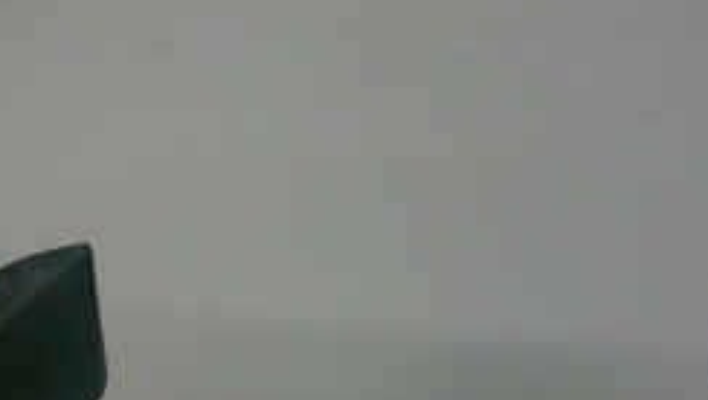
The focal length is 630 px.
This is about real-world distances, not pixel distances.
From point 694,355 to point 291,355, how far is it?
114 mm

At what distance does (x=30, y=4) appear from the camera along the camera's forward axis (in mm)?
345

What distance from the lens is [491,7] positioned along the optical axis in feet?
0.967

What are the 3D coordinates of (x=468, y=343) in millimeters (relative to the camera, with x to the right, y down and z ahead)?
(33, 42, 183)

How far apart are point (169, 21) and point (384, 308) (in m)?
0.200

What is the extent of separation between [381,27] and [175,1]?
11.3 cm

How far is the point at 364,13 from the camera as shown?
11.90 inches

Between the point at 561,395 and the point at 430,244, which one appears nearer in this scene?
the point at 561,395

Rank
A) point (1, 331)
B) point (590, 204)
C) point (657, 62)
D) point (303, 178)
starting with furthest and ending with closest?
point (657, 62), point (303, 178), point (590, 204), point (1, 331)

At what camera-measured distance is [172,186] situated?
23.9 centimetres

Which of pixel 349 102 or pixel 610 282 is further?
pixel 349 102

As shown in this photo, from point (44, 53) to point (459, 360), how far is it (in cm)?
25.4

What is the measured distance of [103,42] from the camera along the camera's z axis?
311mm

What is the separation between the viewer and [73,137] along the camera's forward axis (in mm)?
264

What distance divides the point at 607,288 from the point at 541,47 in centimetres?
12.1

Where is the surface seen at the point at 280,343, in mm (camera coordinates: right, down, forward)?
(-22, 44, 189)

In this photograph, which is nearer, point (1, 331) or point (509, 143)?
point (1, 331)

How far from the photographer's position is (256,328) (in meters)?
0.193

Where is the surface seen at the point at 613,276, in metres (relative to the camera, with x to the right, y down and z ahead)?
(0.079, 0.024, 0.193)

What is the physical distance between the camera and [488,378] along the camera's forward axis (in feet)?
0.574

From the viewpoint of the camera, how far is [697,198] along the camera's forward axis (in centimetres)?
20.9

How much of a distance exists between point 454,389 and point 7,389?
0.425 feet

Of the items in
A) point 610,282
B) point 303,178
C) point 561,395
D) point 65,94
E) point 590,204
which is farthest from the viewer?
point 65,94
